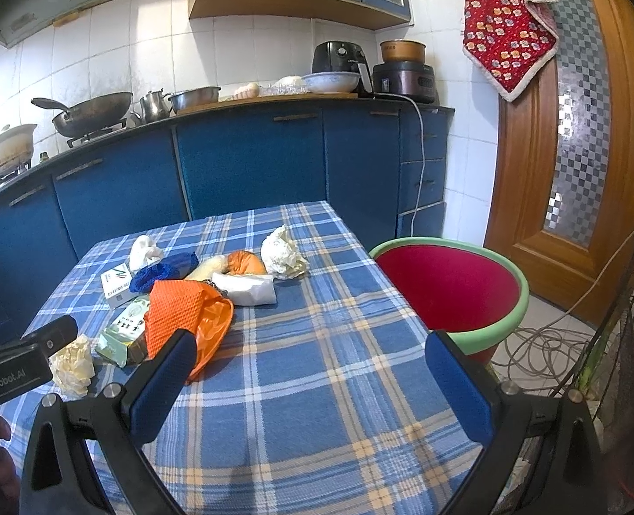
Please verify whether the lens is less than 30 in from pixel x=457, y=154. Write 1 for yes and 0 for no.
0

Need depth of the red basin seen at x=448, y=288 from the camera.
45.6 cm.

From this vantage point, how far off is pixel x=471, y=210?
123.3 cm.

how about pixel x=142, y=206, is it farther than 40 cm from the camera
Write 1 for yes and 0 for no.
1

